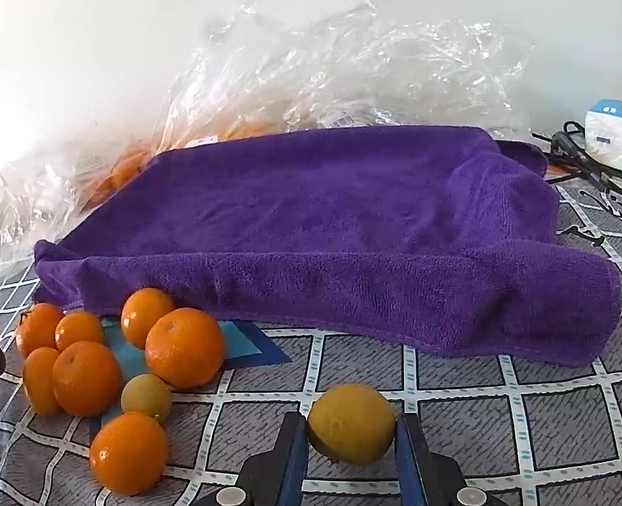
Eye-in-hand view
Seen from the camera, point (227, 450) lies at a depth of 5.4 in.
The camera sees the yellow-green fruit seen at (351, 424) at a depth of 3.9 in.
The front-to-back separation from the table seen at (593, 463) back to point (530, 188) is 4.2 in.
